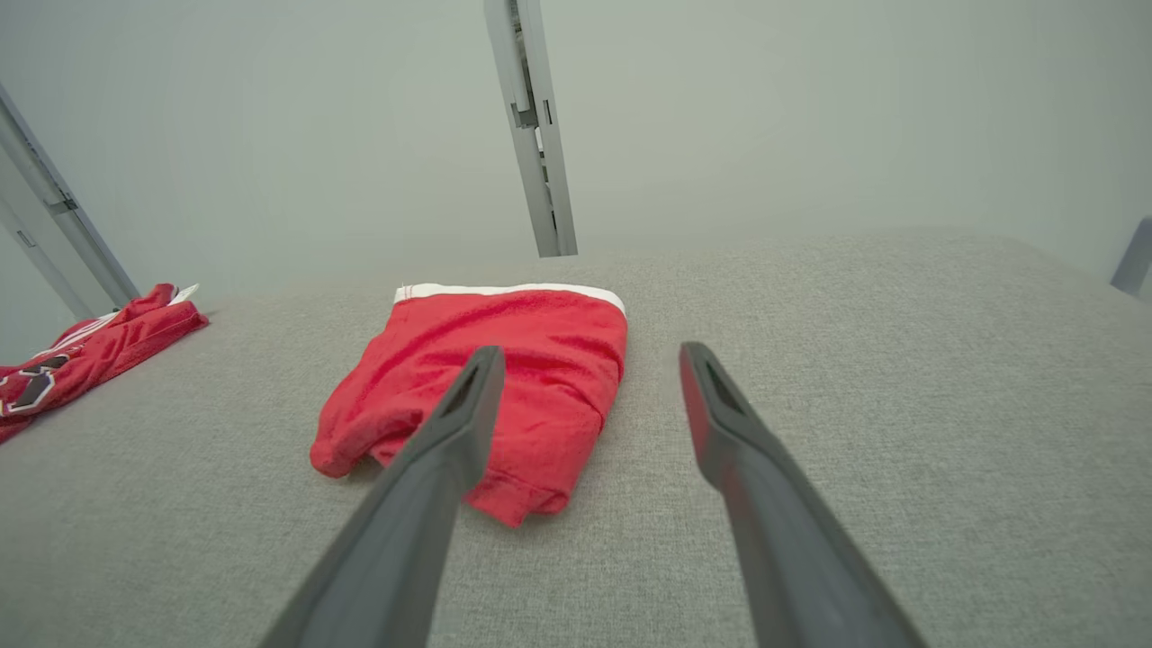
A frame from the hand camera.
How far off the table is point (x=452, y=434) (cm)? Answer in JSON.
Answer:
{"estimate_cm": 13.8}
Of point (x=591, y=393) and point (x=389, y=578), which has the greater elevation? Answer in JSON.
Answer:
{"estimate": "point (x=389, y=578)"}
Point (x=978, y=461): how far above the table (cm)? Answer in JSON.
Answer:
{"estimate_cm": 0.0}
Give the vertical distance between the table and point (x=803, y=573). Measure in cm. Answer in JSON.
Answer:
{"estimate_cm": 13.2}
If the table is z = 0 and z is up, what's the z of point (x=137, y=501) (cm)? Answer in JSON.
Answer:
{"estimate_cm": 0.0}
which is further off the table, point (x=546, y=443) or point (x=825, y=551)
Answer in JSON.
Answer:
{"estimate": "point (x=825, y=551)"}
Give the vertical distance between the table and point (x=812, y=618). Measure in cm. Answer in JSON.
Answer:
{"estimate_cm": 13.2}
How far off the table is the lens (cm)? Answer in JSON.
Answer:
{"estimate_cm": 19.7}
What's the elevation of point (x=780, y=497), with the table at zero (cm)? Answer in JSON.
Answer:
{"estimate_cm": 13.2}
